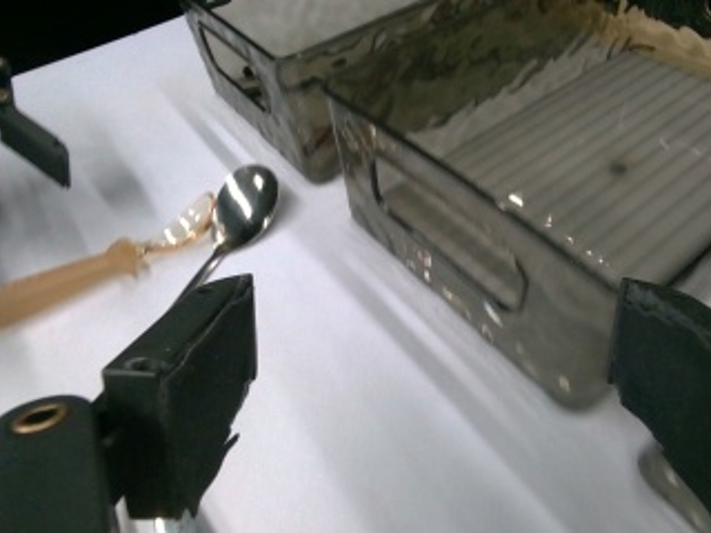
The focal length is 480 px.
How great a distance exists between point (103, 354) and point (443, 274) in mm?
157

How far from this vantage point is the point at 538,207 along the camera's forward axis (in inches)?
9.51

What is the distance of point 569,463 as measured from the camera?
0.16 metres

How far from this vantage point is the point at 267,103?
267 millimetres

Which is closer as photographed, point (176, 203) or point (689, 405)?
point (689, 405)

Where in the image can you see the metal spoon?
[238,212]

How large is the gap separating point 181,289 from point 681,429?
220 millimetres

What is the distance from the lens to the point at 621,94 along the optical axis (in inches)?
11.56

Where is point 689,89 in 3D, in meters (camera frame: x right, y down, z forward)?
(0.208, -0.110, 0.287)

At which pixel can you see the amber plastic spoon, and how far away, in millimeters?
[69, 276], 245 millimeters

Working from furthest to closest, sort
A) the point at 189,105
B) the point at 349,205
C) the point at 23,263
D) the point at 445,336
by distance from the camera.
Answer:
the point at 189,105
the point at 23,263
the point at 349,205
the point at 445,336

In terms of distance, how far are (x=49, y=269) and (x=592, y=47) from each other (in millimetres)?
347

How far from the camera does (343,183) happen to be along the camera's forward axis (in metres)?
0.28

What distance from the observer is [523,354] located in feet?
0.59

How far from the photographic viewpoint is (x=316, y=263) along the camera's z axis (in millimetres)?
241

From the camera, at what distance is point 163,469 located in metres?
0.07

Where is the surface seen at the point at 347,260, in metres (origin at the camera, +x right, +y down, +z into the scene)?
(-0.003, -0.003, 0.239)

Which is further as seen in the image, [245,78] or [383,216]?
[245,78]

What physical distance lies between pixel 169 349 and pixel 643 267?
21.0cm
